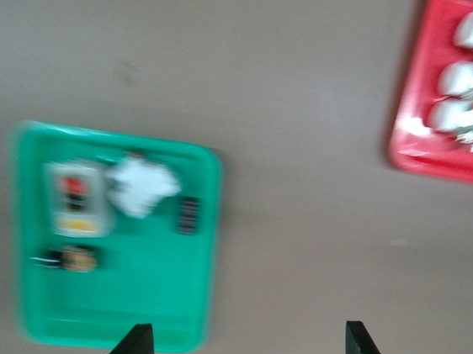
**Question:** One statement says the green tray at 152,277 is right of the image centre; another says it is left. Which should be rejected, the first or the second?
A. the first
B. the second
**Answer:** A

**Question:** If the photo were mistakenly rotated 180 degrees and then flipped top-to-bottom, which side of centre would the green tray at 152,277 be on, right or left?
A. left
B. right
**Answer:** B

